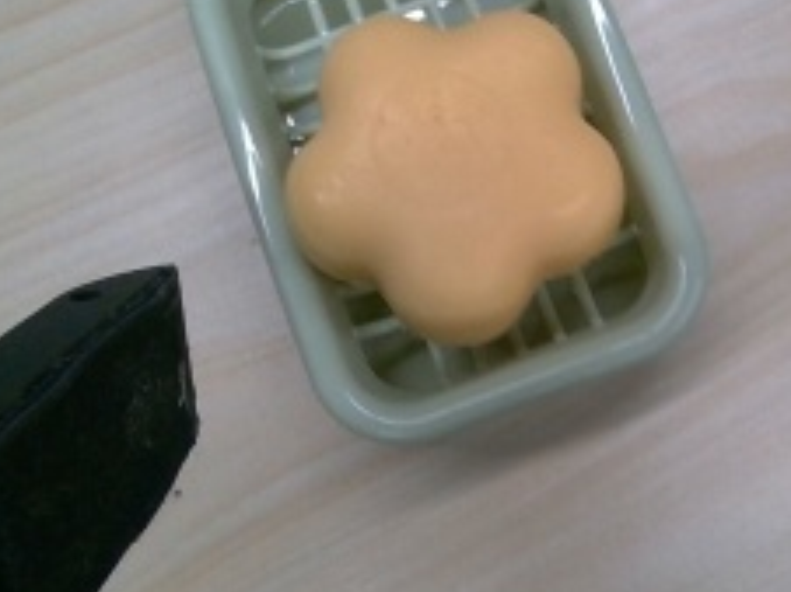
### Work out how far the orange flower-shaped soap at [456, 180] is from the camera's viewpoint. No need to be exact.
About 143 millimeters

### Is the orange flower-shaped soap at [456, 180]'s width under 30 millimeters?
No

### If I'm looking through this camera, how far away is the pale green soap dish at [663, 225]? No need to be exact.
About 155 millimeters

